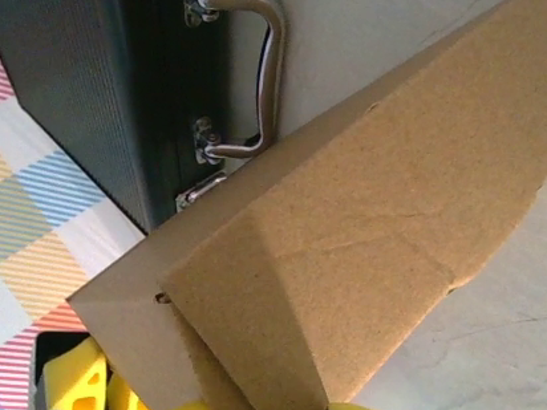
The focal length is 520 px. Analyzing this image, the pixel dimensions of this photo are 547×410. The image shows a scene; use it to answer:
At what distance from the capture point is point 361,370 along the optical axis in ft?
0.32

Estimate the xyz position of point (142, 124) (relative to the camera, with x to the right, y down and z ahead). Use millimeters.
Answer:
(-67, -41, 269)

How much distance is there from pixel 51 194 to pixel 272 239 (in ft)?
2.21

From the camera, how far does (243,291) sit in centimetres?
8.9

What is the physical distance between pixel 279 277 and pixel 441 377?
0.840ft

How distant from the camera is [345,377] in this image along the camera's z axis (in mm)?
96

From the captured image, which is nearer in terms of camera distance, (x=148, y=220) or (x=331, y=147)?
(x=331, y=147)

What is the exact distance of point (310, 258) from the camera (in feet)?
0.31

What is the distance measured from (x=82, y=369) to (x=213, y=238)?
190 mm

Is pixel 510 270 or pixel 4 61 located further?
pixel 4 61

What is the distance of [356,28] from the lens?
212mm

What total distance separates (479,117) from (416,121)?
0.063ft

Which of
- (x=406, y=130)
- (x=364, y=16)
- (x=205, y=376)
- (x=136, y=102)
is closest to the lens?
(x=205, y=376)

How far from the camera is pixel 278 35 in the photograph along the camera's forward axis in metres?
0.24

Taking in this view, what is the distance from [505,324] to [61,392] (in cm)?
21.0

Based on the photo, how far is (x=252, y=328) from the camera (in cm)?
8.8

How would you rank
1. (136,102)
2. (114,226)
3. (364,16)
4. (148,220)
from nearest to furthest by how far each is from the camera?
(364,16) → (136,102) → (148,220) → (114,226)

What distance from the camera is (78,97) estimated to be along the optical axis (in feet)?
1.00

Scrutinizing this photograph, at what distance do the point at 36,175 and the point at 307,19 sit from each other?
56.8cm

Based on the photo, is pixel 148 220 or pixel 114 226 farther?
pixel 114 226

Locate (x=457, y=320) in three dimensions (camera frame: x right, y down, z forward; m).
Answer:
(0.095, 0.060, 0.267)

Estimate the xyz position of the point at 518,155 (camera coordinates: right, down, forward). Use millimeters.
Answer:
(58, -12, 125)

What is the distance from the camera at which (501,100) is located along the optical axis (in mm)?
123
